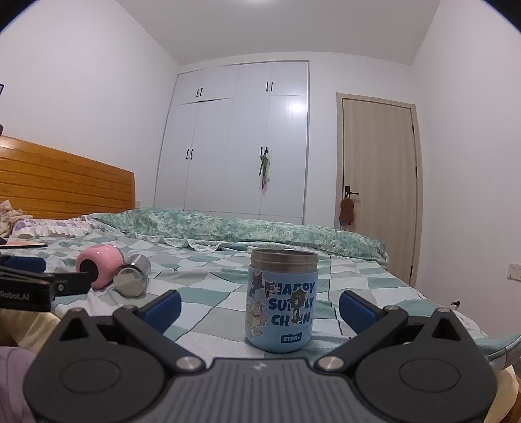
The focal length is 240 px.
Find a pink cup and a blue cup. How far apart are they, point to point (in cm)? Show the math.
Pink cup: at (99, 265), depth ≈ 37.4 cm
Blue cup: at (282, 303), depth ≈ 24.1 cm
Offset in the image plane ≈ 32.2 cm
Depth offset = 37.4 - 24.1 = 13.3 cm
Straight-line distance = √(offset in the image plane² + depth offset²) = √(32.2² + 13.3²) = 34.8 cm
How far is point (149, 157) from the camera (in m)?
2.441
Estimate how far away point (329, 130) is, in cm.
224.4
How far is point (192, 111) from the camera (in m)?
2.533
